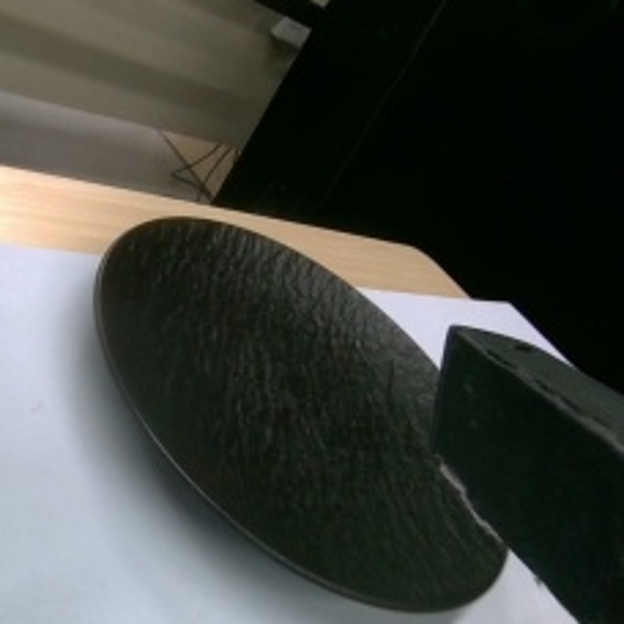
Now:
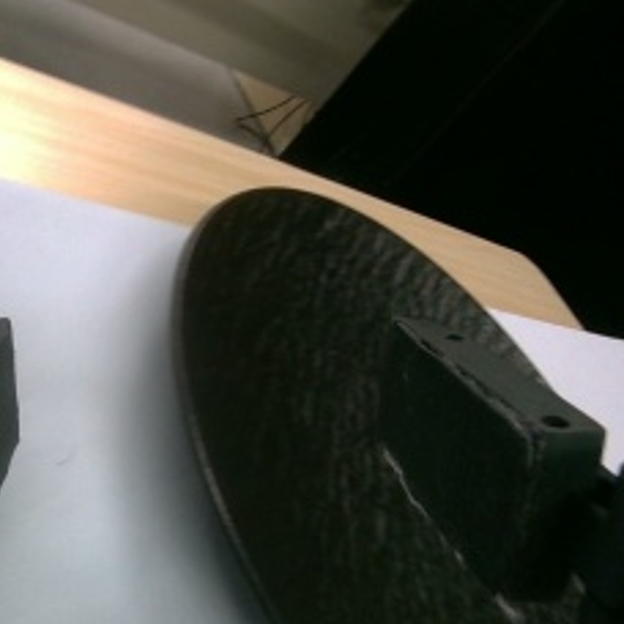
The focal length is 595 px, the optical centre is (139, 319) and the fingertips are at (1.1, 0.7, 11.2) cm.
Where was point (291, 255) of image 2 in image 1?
[186, 264]
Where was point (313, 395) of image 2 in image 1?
[212, 355]
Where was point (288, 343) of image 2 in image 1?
[189, 323]
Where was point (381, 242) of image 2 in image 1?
[260, 247]
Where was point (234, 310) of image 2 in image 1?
[143, 303]
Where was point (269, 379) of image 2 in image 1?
[175, 346]
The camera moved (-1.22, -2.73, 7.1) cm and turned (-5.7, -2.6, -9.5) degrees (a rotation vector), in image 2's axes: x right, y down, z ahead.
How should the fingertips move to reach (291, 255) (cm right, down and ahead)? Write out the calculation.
Same point in image 1: (186, 264)
Lens distortion: small
Without the rotation = (186, 264) rotated by (5.7, 2.6, 9.5) degrees = (228, 214)
Disparity in x = 228 − 291 = -63 px
Pixels from centre = 228 − 139 = 89 px
Depth = (focal length × move right − pixels from centre × move ahead) ÷ disparity = (595 × (-1.22) − 89 × 7.1) ÷ (-63) = (-725.9 − 631.9) ÷ (-63) = -1357.8 ÷ (-63) = 21.6 cm
Right of the camera = (x − centre x) × depth ÷ focal length = (291 − 139) × 21.6 ÷ 595 = 5.5 cm
Down from the camera = (y − centre y) × depth ÷ focal length = (255 − 319) × 21.6 ÷ 595 = -2.3 cm
From the fingertips = (right, down, depth) − fingertips = (5.5, -2.3, 21.6) − (1.1, 0.7, 11.2) = (4.4, -3.0, 10.4) cm
Would closing now pinch that exact spot? no
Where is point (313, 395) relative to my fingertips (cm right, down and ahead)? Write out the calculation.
Same point in image 1: (212, 355)
Lens distortion: small
Without the rotation = (212, 355) rotated by (5.7, 2.6, 9.5) degrees = (237, 310)
Disparity in y = 310 − 395 = -85 px
Pixels from centre = 310 − 319 = -9 px
Depth = (focal length × move down − pixels from centre × move ahead) ÷ disparity = (595 × (-2.73) − (-9) × 7.1) ÷ (-85) = (-1624.35 − (-63.9)) ÷ (-85) = -1560.45 ÷ (-85) = 18.4 cm
Right of the camera = (x − centre x) × depth ÷ focal length = (313 − 139) × 18.4 ÷ 595 = 5.4 cm
Down from the camera = (y − centre y) × depth ÷ focal length = (395 − 319) × 18.4 ÷ 595 = 2.4 cm
From the fingertips = (right, down, depth) − fingertips = (5.4, 2.4, 18.4) − (1.1, 0.7, 11.2) = (4.3, 1.7, 7.2) cm
Would closing now pinch that exact spot? no
